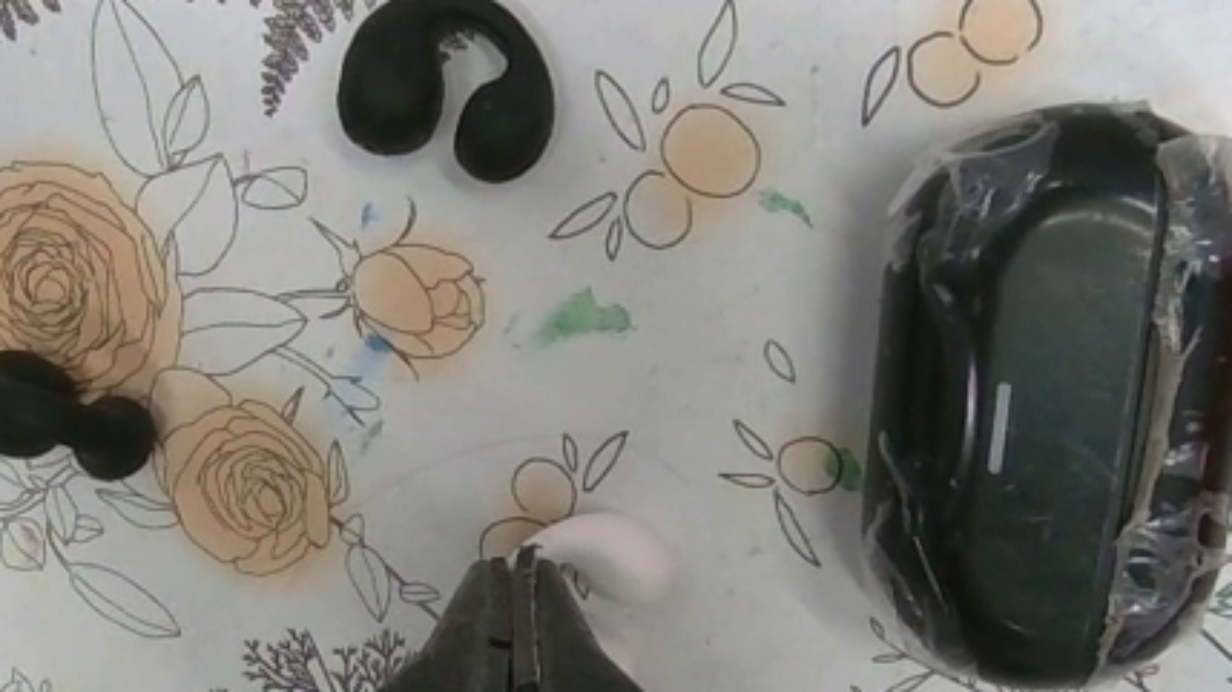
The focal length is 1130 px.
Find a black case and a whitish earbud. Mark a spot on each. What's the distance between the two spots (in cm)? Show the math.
Black case: pixel (1072, 435), depth ≈ 11.9 cm
Whitish earbud: pixel (613, 555), depth ≈ 15.6 cm
Offset in the image plane ≈ 4.9 cm
Depth offset = 15.6 − 11.9 = 3.7 cm
Distance = √(offset in the image plane² + depth offset²) = √(4.9² + 3.7²) = 6.1 cm
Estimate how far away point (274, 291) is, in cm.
16.1
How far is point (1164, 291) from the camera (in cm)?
11.4
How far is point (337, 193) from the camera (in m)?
0.155
